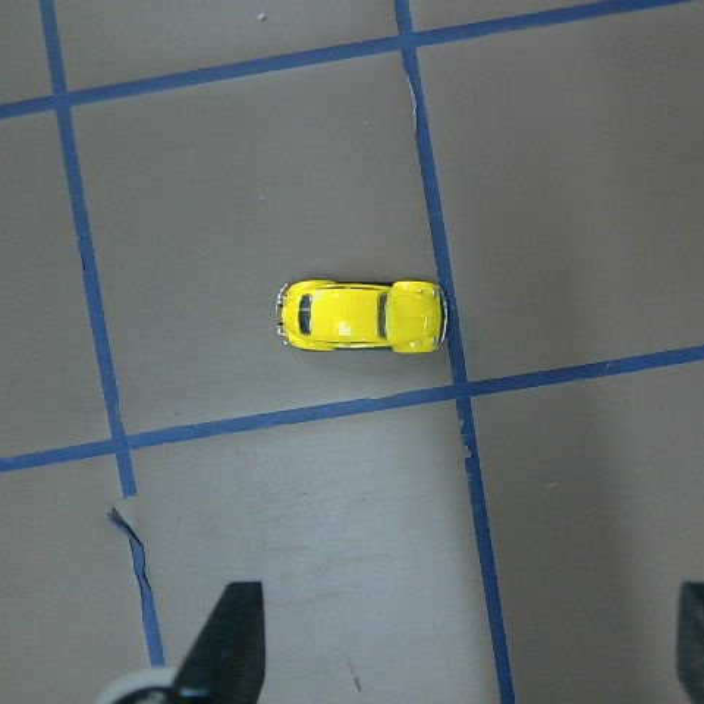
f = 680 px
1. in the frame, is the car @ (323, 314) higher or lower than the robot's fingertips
Higher
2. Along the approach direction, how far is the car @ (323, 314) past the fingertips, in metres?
0.277 metres
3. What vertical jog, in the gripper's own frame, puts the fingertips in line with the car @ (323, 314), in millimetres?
Up by 54 millimetres
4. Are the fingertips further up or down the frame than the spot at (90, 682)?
Up
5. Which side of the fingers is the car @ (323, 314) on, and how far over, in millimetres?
Left by 70 millimetres
